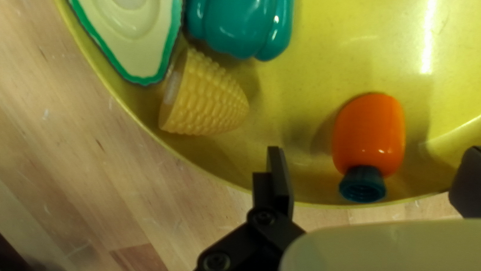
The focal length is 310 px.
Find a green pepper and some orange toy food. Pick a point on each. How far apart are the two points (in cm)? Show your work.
Green pepper: pixel (241, 26), depth ≈ 11.9 cm
Orange toy food: pixel (370, 134), depth ≈ 14.5 cm
Gap across the image ≈ 7.3 cm
Depth gap = 14.5 - 11.9 = 2.6 cm
Distance = √(gap across the image² + depth gap²) = √(7.3² + 2.6²) = 7.7 cm
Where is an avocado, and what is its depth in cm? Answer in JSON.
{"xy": [133, 34], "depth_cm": 12.6}
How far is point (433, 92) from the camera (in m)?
0.155
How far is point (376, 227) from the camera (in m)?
0.078
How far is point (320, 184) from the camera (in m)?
0.174
